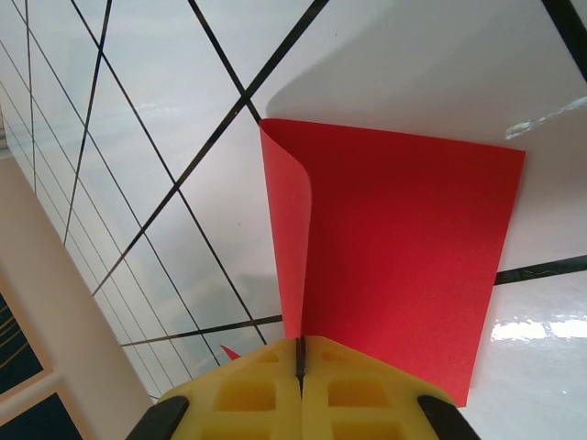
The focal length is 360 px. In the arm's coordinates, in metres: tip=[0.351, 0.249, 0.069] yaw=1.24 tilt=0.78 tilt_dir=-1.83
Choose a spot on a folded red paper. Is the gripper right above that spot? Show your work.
Folded red paper: at (394, 247)
Going straight down, the gripper lands at: (391, 281)
Gap right in the image ≈ -0.001 m
Gap up in the image ≈ 0.012 m
Image right, in the arm's axes = (cos(yaw), sin(yaw)) = (cos(1.24), sin(1.24)) = (0.325, 0.946)
Image up, in the arm's axes = (-sin(yaw), cos(yaw)) = (-0.946, 0.325)
Move = gap right × image right + gap up × image up = -0.001 × (0.325, 0.946) + 0.012 × (-0.946, 0.325) = (-0.012, 0.003) m
New position = tip + move = (0.351, 0.249) + (-0.012, 0.003) = (0.339, 0.252) m
Length of the move = √((-0.012)² + 0.003²) = 0.012 m
Lined up (within 0.02 m)? 0.012 < 0.02, so yes
